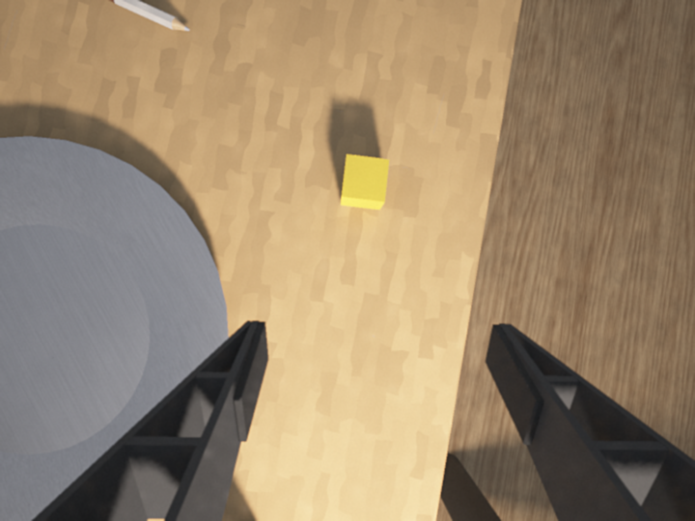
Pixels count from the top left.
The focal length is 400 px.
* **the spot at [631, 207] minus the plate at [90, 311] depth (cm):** 87.3
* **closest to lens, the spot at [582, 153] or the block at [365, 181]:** block at [365, 181]
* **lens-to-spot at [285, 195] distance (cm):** 27.8
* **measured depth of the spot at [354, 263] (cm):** 27.7
